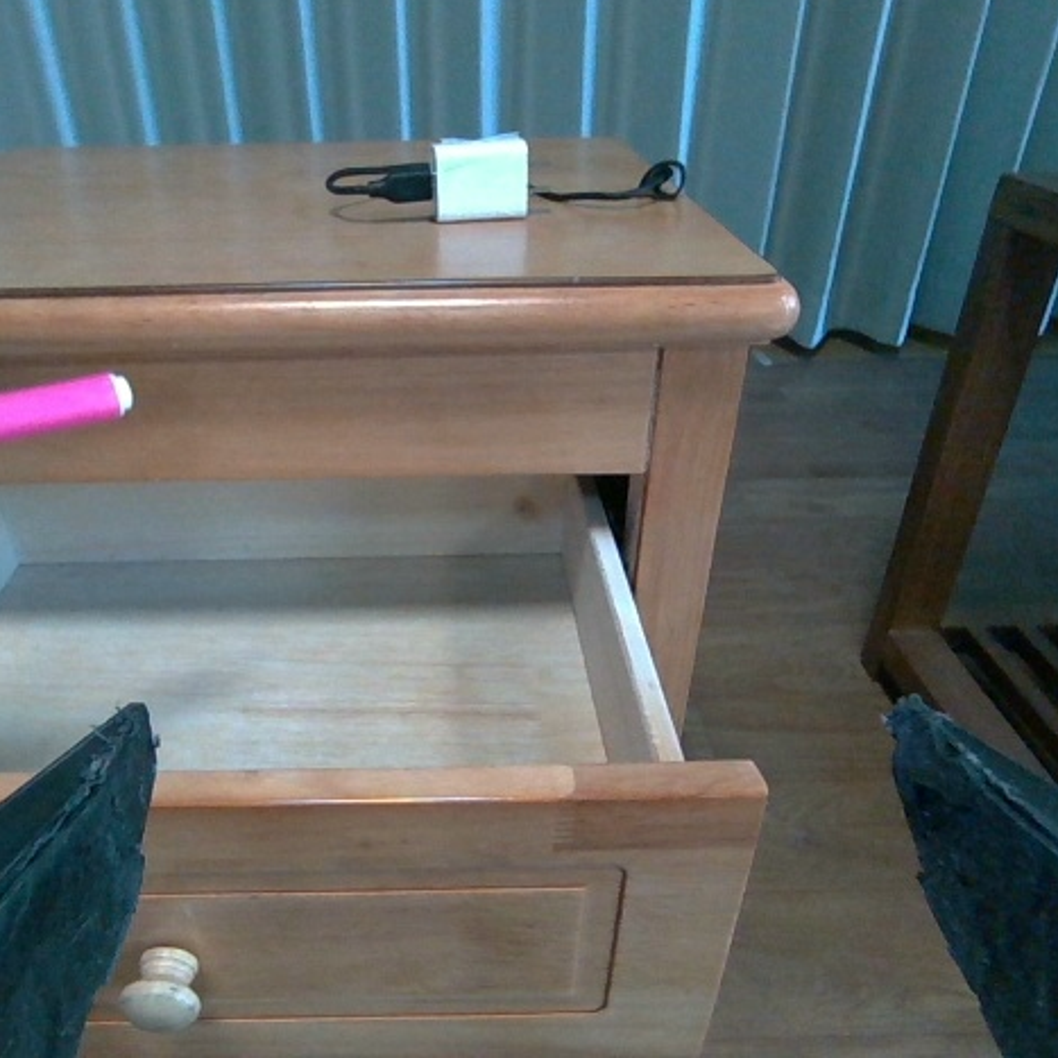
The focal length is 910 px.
(1) How broad is the white charger block at (481, 175) (inches)?
Solution: 1.8 inches
(2) Distance of the white charger block at (481, 175) from the lens (inches)?
Solution: 17.5 inches
(3) Tell me how far into the scene the drawer at (436, 832) sits, measured from the camera. Give it in inches.
Solution: 10.4 inches
